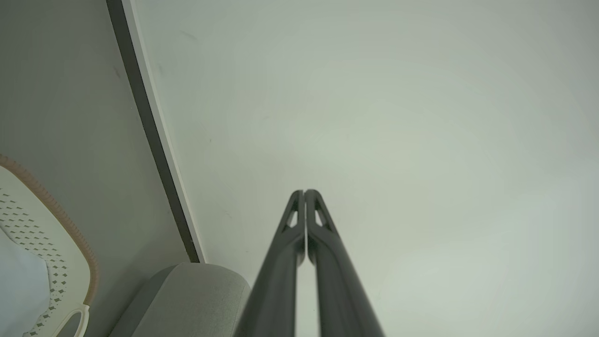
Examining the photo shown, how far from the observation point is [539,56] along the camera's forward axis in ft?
1.774

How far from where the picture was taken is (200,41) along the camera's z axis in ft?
1.851

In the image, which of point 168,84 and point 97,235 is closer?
point 97,235

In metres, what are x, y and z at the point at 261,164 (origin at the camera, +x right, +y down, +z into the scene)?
(-0.125, -0.048, 0.733)

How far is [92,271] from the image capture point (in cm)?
36.2

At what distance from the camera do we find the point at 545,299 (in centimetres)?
101.4

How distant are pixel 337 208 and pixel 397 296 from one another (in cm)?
60.2

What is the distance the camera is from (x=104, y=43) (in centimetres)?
52.9

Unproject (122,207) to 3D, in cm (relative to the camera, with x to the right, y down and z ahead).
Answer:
(-48.8, 7.8, 61.3)

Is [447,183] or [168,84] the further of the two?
[447,183]

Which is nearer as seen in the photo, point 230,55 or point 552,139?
point 230,55

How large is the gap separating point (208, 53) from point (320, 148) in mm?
397

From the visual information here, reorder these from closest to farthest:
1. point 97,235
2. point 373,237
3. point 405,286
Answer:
point 97,235 < point 373,237 < point 405,286

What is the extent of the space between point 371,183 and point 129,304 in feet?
2.684

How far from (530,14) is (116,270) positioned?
1.222 meters

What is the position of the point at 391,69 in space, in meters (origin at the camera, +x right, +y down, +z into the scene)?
(0.236, -0.283, 0.581)

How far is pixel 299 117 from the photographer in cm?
65.4

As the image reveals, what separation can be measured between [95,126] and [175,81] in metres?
0.224

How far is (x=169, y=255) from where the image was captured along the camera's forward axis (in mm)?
835

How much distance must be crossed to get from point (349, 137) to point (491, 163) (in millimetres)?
458

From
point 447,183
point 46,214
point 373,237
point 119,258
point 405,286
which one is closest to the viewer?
point 46,214

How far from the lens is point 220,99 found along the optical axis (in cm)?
63.5

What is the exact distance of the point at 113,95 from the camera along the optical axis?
0.569m
